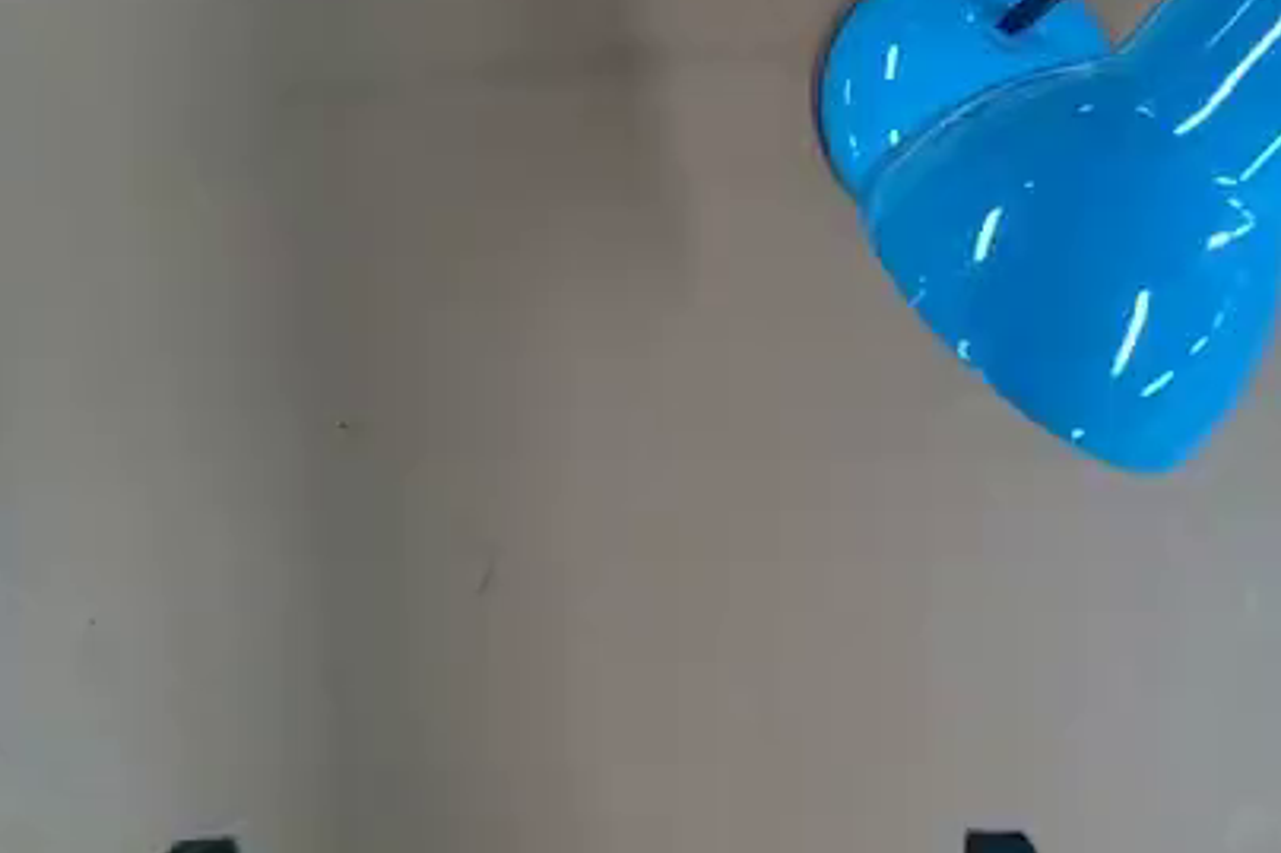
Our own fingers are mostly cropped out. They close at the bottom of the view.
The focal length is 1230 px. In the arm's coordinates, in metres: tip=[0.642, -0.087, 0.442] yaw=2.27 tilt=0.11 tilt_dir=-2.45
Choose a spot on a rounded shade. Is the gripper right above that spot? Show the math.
Rounded shade: at (1152, 188)
Going straight down, the gripper lands at: (668, 525)
Gap right in the picture ≈ 0.109 m
Gap up in the picture ≈ 0.102 m
Picture right, in the arm's axes = (cos(yaw), sin(yaw)) = (cos(2.27), sin(2.27)) = (-0.644, 0.765)
Picture up, in the arm's axes = (-sin(yaw), cos(yaw)) = (-0.765, -0.644)
Move = gap right × picture right + gap up × picture up = 0.109 × (-0.644, 0.765) + 0.102 × (-0.765, -0.644) = (-0.148, 0.018) m
New position = tip + move = (0.642, -0.087) + (-0.148, 0.018) = (0.494, -0.069) m
Length of the move = √((-0.148)² + 0.018²) = 0.149 m
Lined up (within 0.02 m)? 0.149 ≥ 0.02, so no
